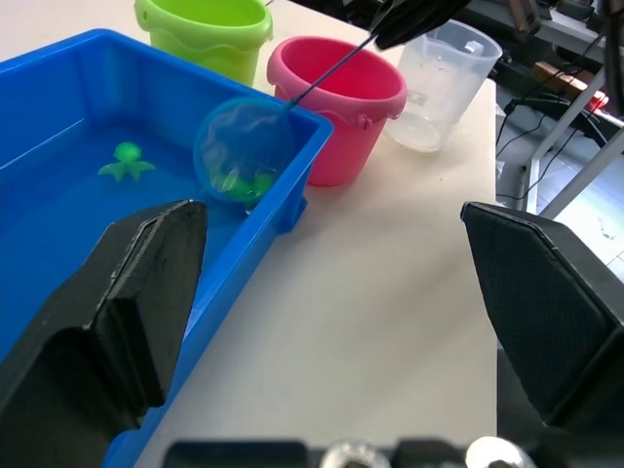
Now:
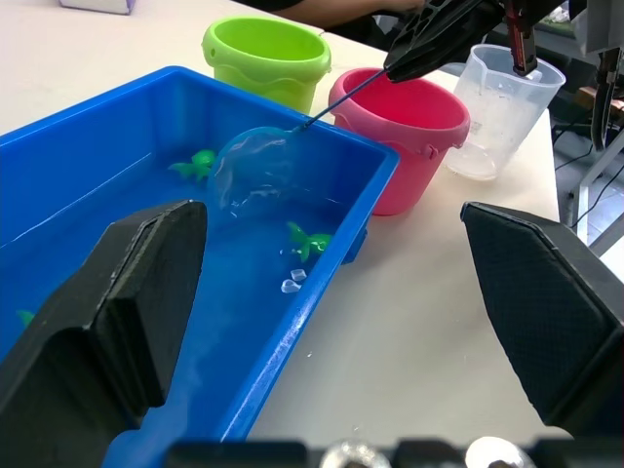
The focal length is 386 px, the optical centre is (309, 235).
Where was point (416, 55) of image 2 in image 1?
moved
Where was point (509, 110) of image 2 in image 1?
[450, 82]
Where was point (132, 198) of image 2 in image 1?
[61, 170]
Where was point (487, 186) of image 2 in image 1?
[431, 158]
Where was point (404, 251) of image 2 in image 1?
[343, 221]
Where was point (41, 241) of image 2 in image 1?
out of view
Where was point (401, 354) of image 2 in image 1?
[333, 319]
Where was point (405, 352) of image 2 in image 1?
[337, 317]
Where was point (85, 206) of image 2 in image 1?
[6, 178]
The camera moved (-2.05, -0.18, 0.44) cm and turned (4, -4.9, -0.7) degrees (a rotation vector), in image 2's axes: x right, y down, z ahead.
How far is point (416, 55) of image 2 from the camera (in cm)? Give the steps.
Match in image 1: it moved, so can't triangulate
Depth by eye ≈ 22.9 cm
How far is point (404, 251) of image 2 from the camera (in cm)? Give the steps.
Match in image 1: (343, 221)
Lens distortion: small
Corrected for the turn = (343, 221) rotated by (-4, 4.9, 0.7) degrees = (377, 249)
Shift in x = 377 - 404 = -27 px
Pixels from centre = 377 - 309 = 68 px
Depth = (focal length * move right - pixels from centre * move ahead) / shift = (386 * (-2.05) - 68 * 0.44) / (-27) = (-791.3 - 29.92) / (-27) = -821.22 / (-27) = 30.4 cm
